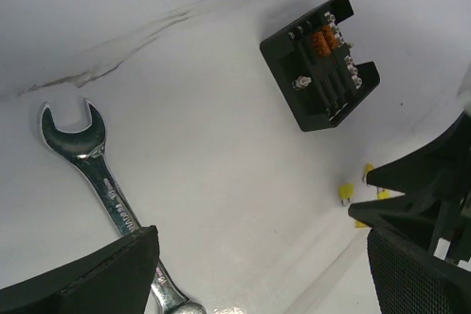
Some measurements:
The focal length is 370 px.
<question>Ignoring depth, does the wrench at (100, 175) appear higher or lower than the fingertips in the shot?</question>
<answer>The wrench at (100, 175) is higher in the shot.</answer>
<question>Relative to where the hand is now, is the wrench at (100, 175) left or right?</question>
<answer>Looks like left.</answer>
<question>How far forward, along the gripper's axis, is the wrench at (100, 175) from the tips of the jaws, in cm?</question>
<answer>About 6.0 centimeters, forward only.</answer>
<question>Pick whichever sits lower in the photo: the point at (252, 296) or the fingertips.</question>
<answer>The point at (252, 296) is lower in the photo.</answer>
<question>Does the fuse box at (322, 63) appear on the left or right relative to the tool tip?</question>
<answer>Confirmed: right.</answer>
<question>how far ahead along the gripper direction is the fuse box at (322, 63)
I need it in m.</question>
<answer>Approx. 0.186 meters.</answer>
